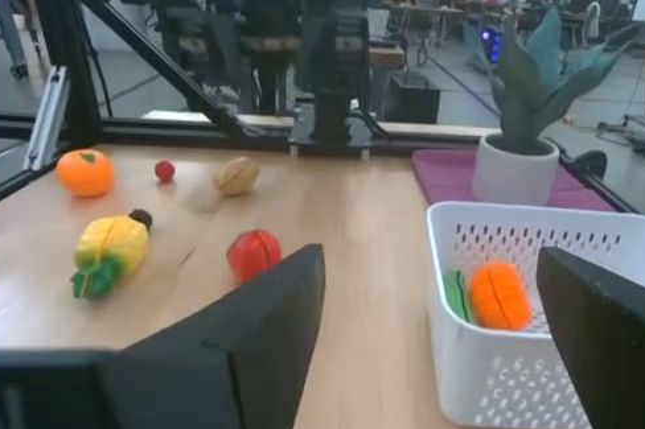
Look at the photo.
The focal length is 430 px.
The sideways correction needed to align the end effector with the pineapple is 23.2 centimetres to the left.
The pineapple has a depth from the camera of 34.2 centimetres.
